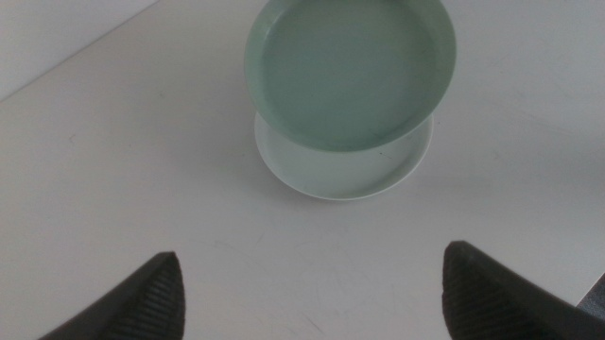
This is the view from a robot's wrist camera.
**Question:** Quick one: is the white bowl at pixel (341, 175) leftward of the tool tip?
1: Yes 2: No
**Answer:** 2

**Question:** In the tool frame, what's the up/down move from the current aim to the green bowl at pixel (350, 70)?
**Answer:** Up 0.8 centimetres

**Question:** Give the lateral move that would center the gripper on the green bowl at pixel (350, 70).
1: left 4.2 centimetres 2: right 4.2 centimetres
**Answer:** 2

**Question:** How far forward is the white bowl at pixel (341, 175), measured from the fingertips along where the gripper points?
1: 31.2 centimetres 2: 53.0 centimetres
**Answer:** 1

**Question:** How much does the wrist need to advance for the fingertips to be even with the green bowl at pixel (350, 70)?
1: 21.3 centimetres 2: 14.4 centimetres 3: 31.5 centimetres 4: 9.7 centimetres
**Answer:** 3

